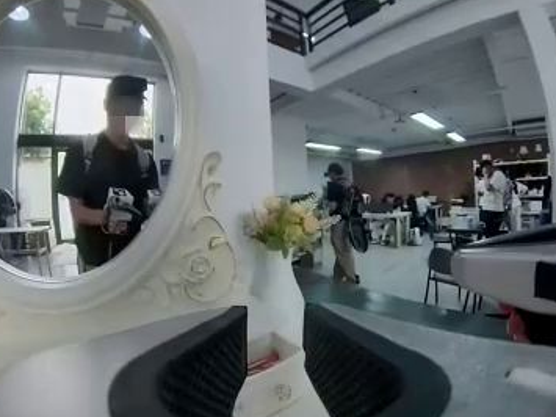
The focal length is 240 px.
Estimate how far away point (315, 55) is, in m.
2.700
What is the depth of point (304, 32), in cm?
302.2
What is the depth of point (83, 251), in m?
0.333
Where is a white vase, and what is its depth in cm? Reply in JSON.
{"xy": [273, 282], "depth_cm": 49.4}
